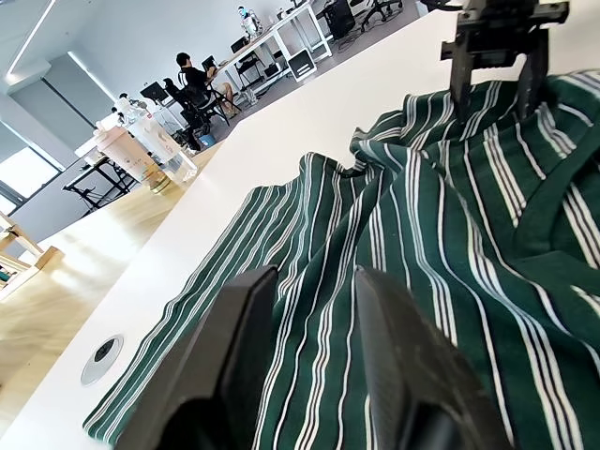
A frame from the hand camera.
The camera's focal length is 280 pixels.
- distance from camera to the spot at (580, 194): 16 centimetres
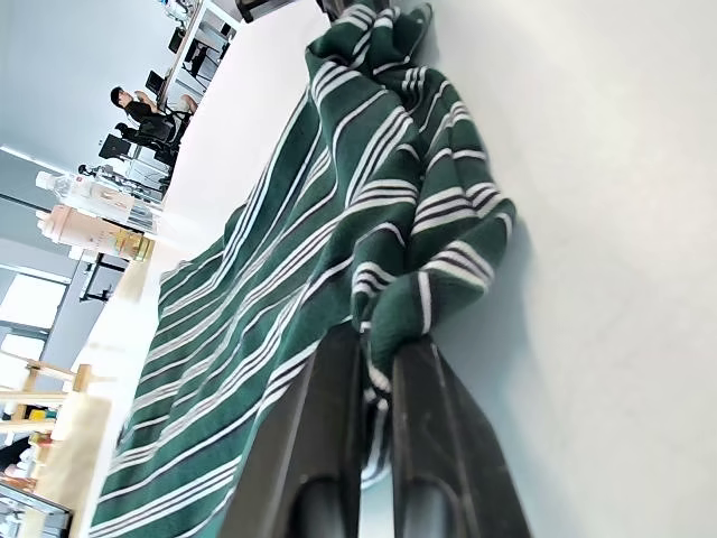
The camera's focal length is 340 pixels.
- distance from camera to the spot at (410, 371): 7 centimetres
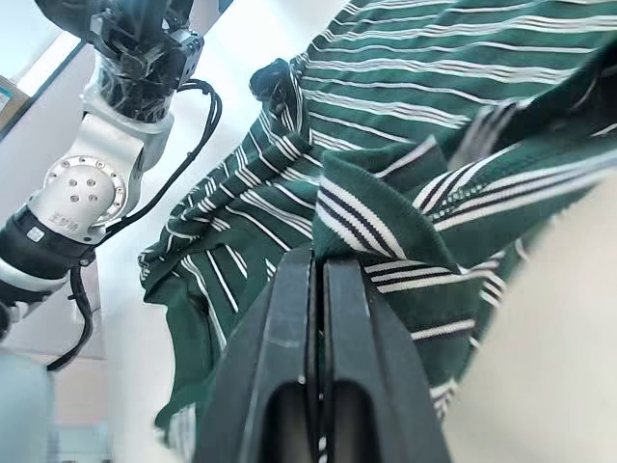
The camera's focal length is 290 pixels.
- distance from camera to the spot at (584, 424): 9 centimetres
